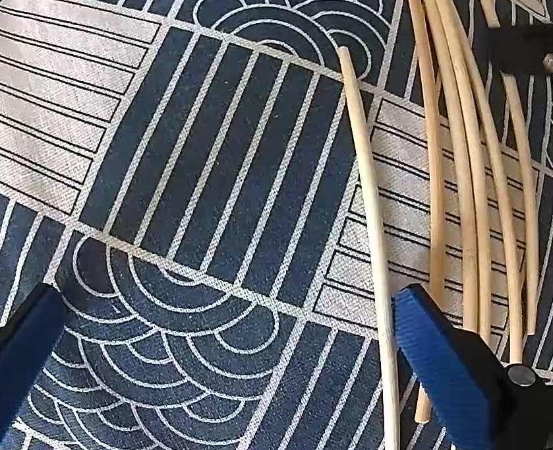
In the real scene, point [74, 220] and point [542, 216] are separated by 6.4 inches, point to point.
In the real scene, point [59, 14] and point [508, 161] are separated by 6.8 inches, point to point.
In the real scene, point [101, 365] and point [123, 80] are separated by 3.5 inches, point to point.
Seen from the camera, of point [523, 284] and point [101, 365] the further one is point [523, 284].
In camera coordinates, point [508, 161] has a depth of 5.2 inches.
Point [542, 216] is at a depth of 5.2 inches.
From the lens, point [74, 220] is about 4.4 inches away.
